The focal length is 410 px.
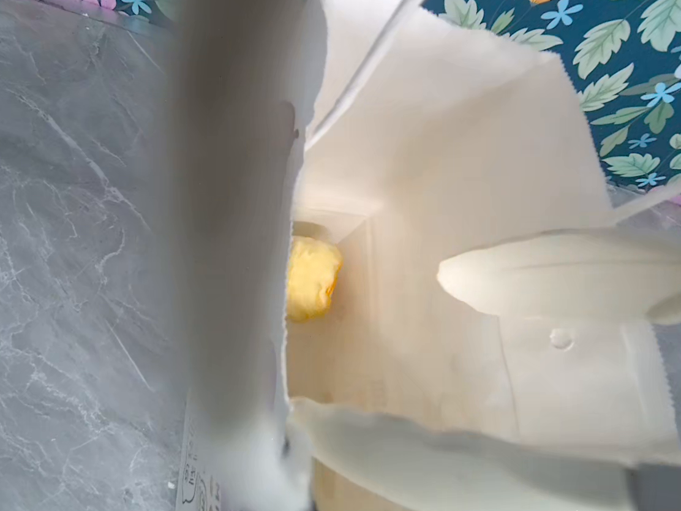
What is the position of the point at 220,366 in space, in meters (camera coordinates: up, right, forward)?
(-0.027, -0.032, 0.106)

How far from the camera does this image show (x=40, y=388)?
28.1 centimetres

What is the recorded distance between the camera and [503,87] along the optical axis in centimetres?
18.3

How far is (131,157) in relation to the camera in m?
0.363

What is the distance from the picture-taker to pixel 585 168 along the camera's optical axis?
0.166 m

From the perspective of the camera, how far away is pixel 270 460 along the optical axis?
0.084m

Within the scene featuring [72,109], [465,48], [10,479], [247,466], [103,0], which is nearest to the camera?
[247,466]

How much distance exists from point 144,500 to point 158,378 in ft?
0.263

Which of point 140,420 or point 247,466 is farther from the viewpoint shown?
point 140,420

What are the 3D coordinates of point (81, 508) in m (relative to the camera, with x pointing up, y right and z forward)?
(-0.166, -0.182, 0.273)

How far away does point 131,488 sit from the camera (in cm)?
29.0

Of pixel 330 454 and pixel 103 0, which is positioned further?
pixel 103 0

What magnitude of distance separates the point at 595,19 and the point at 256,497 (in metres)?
0.536

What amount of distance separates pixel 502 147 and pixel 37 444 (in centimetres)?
34.3

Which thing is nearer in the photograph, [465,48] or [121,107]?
[465,48]

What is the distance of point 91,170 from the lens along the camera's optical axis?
13.49 inches

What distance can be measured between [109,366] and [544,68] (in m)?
0.331

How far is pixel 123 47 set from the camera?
0.394 m

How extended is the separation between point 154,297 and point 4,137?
189mm

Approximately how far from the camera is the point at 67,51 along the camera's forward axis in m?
0.367

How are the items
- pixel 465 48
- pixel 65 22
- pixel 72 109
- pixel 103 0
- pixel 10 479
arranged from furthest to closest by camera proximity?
pixel 103 0
pixel 65 22
pixel 72 109
pixel 10 479
pixel 465 48

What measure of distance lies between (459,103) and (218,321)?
137 mm

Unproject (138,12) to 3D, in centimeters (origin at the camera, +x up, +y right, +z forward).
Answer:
(25.8, -22.9, 42.6)
